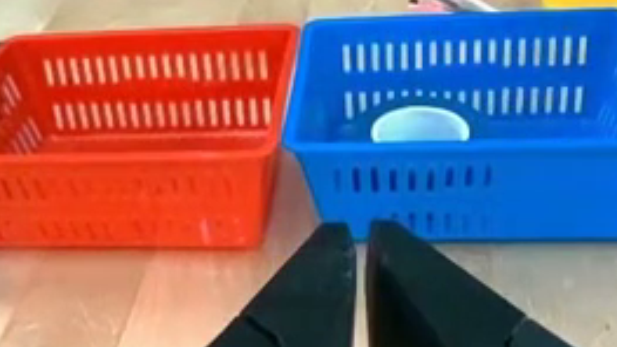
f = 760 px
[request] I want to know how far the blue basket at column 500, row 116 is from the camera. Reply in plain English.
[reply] I'd say 15.2 in.
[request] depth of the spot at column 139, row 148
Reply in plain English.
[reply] 15.4 in.
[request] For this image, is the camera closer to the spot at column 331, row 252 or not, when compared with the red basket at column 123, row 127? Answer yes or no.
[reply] yes
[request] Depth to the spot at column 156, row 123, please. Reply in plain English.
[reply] It's roughly 15.7 in from the lens.
